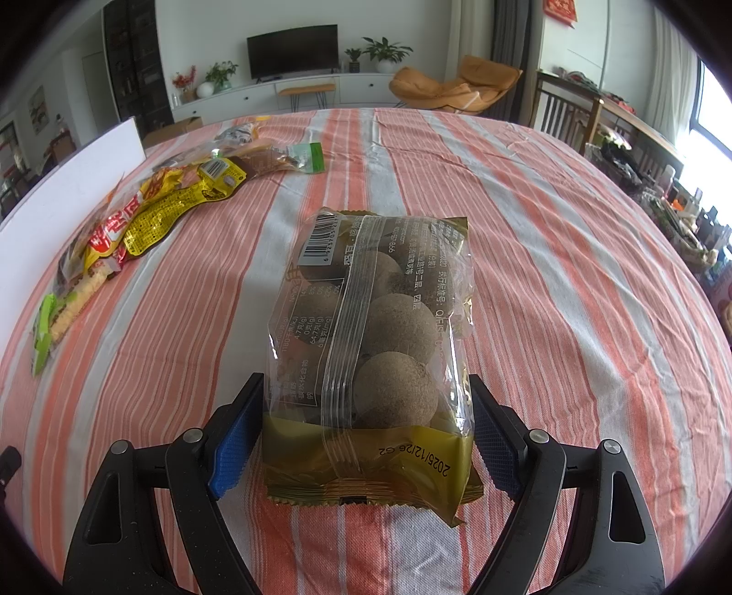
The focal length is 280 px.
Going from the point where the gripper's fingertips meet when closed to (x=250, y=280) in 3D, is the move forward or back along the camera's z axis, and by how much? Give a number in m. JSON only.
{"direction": "forward", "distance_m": 0.032}

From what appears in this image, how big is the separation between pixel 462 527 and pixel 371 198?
222mm

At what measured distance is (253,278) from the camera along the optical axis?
163mm

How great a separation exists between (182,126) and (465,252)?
2.977 metres

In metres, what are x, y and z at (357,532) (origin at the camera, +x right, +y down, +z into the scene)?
(-0.002, 0.085, 0.079)

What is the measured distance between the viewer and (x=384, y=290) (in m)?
0.092

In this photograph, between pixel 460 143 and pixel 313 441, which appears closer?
pixel 313 441

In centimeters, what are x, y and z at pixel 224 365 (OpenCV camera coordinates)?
(-6.8, 3.1, 12.6)

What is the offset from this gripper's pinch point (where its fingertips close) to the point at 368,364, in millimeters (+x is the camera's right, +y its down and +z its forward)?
(1, -19, -51)

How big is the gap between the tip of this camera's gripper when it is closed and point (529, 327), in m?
0.094

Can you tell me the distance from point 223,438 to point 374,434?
43mm

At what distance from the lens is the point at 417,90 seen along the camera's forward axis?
139.5cm

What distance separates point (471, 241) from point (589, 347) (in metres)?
0.106

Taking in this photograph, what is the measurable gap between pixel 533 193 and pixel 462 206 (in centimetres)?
10.3

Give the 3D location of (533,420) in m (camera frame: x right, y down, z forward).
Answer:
(0.079, 0.054, 0.105)

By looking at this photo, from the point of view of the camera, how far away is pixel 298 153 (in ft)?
0.866

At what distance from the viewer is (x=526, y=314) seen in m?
0.141

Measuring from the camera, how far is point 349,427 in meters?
0.072

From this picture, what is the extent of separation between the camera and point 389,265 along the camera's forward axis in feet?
0.321

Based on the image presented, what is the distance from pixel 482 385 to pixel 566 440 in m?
0.060

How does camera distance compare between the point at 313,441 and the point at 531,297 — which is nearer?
the point at 313,441

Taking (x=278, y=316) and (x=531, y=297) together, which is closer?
(x=278, y=316)

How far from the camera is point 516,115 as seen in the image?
5.639ft

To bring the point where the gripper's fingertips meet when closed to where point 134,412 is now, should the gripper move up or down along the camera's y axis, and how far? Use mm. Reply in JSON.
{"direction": "down", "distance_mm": 21}

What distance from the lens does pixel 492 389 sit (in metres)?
0.116

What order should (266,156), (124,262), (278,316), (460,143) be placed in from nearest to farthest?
1. (278,316)
2. (124,262)
3. (266,156)
4. (460,143)

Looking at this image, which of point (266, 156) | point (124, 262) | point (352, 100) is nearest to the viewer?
point (124, 262)
